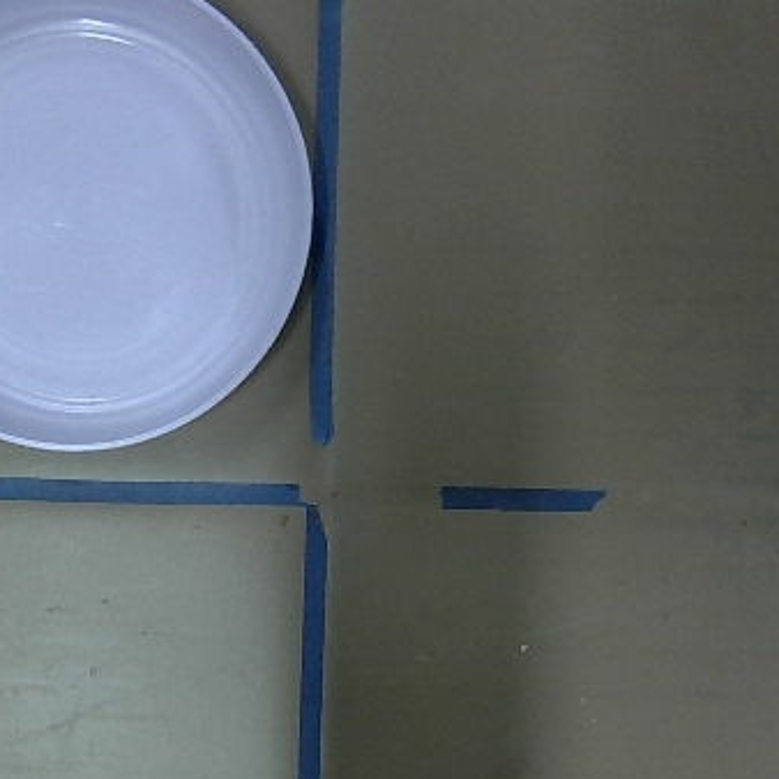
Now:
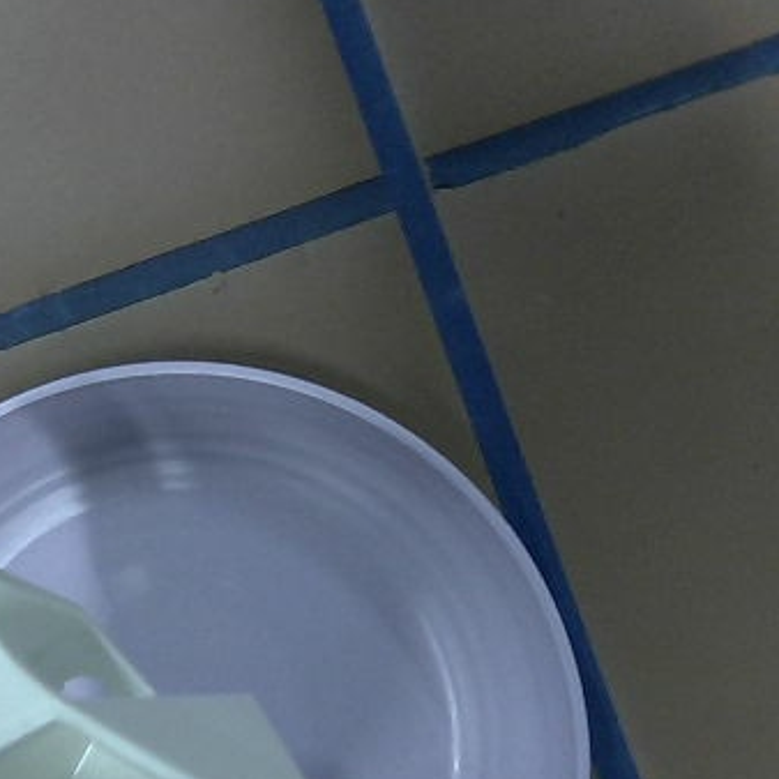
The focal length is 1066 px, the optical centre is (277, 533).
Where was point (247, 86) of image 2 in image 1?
out of view
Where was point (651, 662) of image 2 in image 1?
[362, 273]
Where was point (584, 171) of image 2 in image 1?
out of view
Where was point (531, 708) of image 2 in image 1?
[280, 259]
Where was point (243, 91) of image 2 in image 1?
out of view
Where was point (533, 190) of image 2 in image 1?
out of view
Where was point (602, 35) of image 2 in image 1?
out of view
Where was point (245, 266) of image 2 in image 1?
out of view
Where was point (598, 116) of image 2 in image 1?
out of view
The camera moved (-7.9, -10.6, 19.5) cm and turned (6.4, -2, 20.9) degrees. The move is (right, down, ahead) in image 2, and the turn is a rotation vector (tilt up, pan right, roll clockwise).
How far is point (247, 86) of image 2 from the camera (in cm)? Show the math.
In image 1: out of view, so can't triangulate
Depth: about 28.0 cm
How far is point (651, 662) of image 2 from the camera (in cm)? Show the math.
In image 1: (362, 273)
Lens distortion: small
Corrected for the turn = (362, 273) rotated by (-6.4, 2, -20.9) degrees = (321, 374)
Parallax in x = 321 - 651 = -330 px
Pixels from centre = 321 - 277 = 44 px
Depth = (focal length * move right - pixels from centre * move ahead) / parallax = (1066 * (-7.9) - 44 * 19.5) / (-330) = (-8421.4 - 858) / (-330) = -9279.4 / (-330) = 28.1 cm
